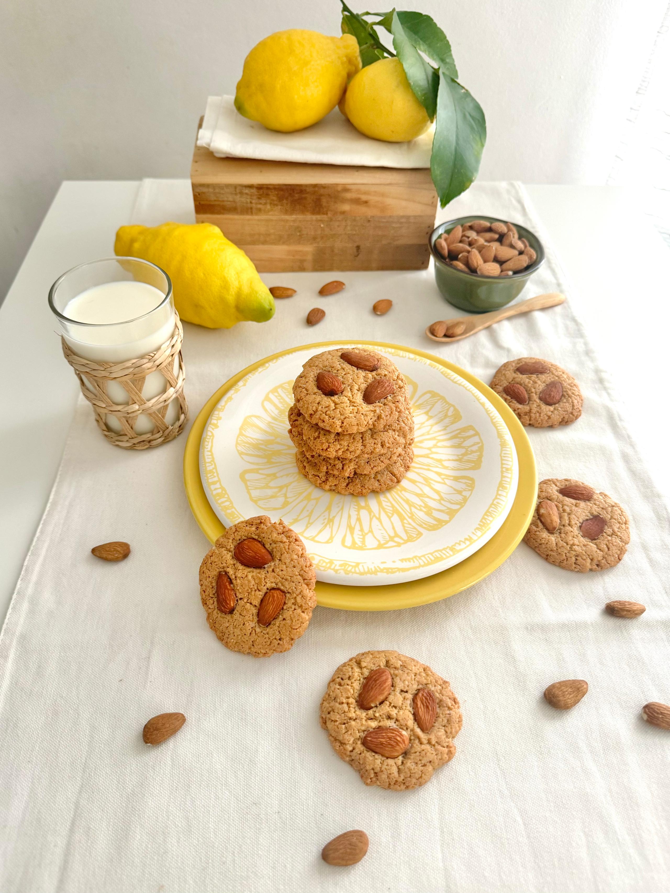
The span of the yellow lemon at pixel (202, 271) along its longest direction is 13 centimeters.
Measured from the camera, the yellow lemon at pixel (202, 271) is 63 centimeters away.
Width-wise, the white plate at pixel (374, 521) comes in at 19 centimeters.
